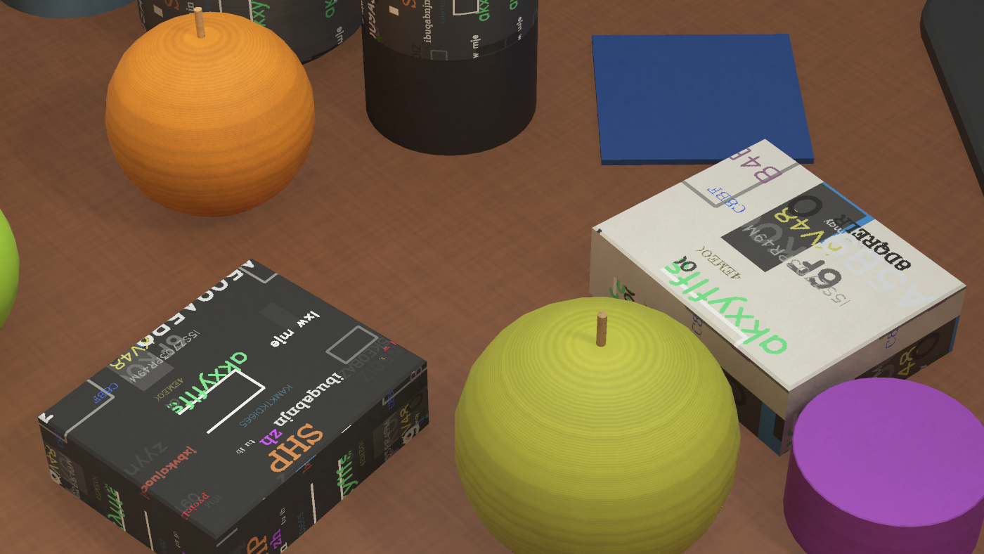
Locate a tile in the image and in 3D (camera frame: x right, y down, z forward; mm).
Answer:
[696, 98], at (72, -63, 687)

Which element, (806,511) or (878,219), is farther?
(878,219)

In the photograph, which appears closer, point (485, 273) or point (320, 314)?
point (320, 314)

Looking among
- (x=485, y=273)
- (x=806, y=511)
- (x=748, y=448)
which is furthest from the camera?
(x=485, y=273)

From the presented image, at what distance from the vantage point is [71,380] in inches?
23.18

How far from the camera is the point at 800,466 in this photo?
1.732 feet

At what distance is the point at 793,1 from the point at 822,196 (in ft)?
0.490

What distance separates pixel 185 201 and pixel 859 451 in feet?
0.740

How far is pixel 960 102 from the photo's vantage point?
673mm

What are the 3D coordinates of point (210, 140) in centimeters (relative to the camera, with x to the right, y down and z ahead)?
(-8.6, -4.2, 60.3)

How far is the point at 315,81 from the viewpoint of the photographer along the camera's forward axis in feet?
2.290

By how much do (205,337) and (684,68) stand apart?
0.223 meters

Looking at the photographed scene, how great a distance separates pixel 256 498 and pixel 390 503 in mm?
49

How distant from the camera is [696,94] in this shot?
2.258 ft

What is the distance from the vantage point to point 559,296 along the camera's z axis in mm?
616

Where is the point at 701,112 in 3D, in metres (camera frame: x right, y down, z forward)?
(0.073, -0.057, 0.681)

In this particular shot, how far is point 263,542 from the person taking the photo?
52.9cm

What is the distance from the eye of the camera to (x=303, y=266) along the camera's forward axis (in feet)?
2.055
